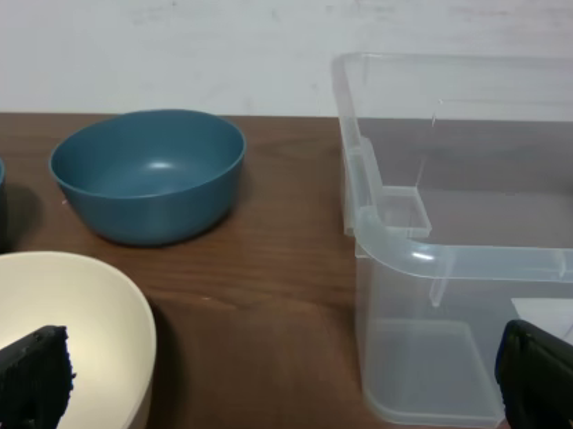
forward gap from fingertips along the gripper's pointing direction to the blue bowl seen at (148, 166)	360 mm
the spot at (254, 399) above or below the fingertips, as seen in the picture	below
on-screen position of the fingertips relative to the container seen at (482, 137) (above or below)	below
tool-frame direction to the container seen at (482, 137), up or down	down
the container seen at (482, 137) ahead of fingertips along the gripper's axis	318 mm
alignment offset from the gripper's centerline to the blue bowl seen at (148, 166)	133 mm to the left, 113 mm down
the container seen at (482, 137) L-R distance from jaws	190 mm to the right
